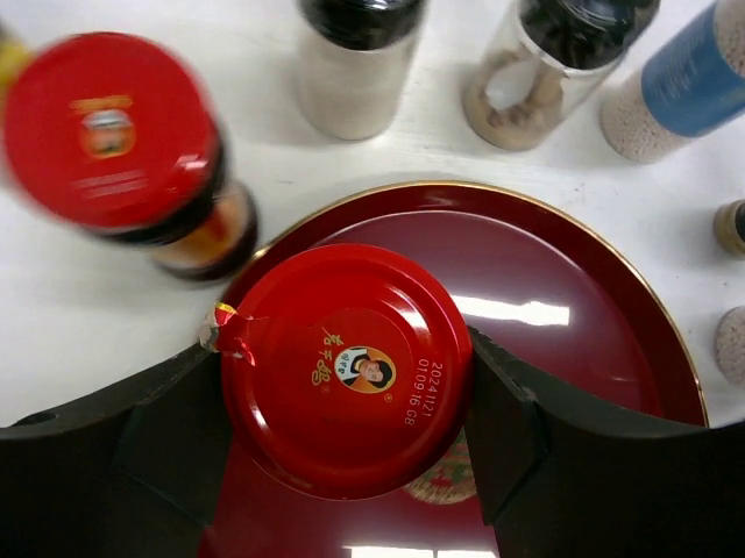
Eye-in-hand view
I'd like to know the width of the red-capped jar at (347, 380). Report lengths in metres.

0.062m

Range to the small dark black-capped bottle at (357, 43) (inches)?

7.9in

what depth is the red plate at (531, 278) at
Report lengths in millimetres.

285mm

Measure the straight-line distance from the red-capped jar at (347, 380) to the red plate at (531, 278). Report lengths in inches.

8.2in

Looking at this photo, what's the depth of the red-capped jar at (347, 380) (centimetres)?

11.1cm

